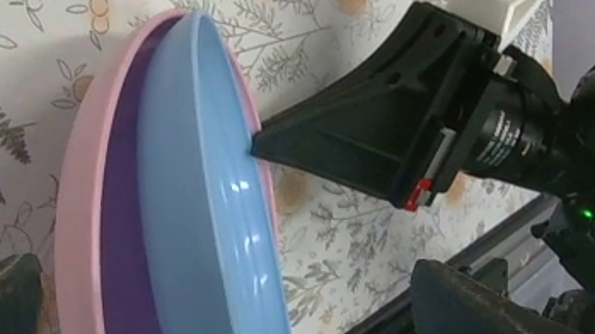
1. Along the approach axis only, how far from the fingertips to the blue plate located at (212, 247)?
Something like 2cm.
